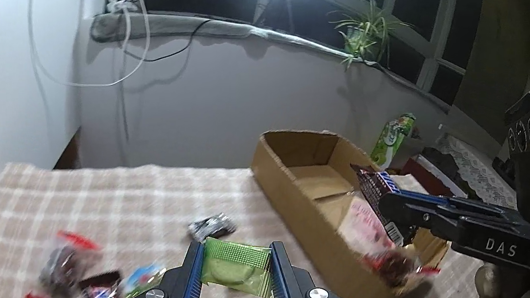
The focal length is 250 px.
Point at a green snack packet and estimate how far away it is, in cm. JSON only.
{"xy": [235, 266], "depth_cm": 11.2}
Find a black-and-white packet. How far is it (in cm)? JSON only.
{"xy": [212, 226], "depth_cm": 24.6}
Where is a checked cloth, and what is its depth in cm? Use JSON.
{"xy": [146, 196], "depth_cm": 26.9}
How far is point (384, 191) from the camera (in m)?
0.17
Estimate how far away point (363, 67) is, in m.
0.67
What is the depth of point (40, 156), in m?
0.38
